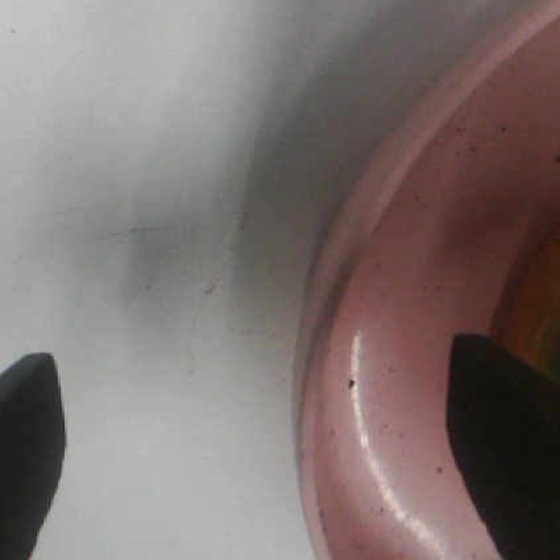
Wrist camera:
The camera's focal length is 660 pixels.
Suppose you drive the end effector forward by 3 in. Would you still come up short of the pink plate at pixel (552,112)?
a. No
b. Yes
a
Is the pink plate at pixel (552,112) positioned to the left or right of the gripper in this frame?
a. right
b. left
a
